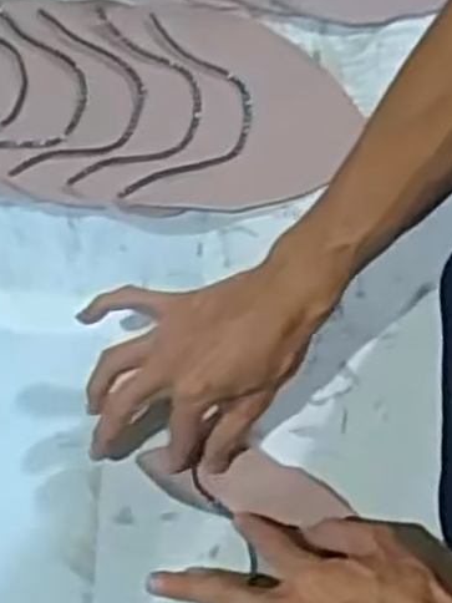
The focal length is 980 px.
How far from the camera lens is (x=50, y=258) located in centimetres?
70.8

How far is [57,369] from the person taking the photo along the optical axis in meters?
0.688

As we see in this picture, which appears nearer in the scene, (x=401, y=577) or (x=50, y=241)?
(x=401, y=577)

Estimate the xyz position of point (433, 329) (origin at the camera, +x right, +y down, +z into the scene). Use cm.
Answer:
(14.4, 2.0, 67.5)

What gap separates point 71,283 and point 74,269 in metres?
0.010

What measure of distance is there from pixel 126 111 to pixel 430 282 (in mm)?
254

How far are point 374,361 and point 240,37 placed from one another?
26.3 centimetres

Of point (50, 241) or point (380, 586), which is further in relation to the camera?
point (50, 241)

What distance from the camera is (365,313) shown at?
68.1 centimetres

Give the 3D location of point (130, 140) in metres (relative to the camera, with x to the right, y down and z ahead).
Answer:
(-0.070, -0.118, 0.724)

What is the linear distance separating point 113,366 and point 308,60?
283 millimetres

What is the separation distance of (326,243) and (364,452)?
0.175 meters

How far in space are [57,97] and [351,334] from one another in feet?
0.918

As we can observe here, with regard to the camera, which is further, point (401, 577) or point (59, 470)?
point (59, 470)

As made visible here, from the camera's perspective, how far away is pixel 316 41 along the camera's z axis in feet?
2.437

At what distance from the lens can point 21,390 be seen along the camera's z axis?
2.253 ft

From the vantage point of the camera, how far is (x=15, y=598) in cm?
64.9

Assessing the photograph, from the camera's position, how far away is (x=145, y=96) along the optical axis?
0.732 m

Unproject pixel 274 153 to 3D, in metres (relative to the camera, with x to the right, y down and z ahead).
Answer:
(0.035, -0.107, 0.715)

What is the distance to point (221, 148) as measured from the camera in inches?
28.31

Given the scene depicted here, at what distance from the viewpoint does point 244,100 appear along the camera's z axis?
2.383 feet
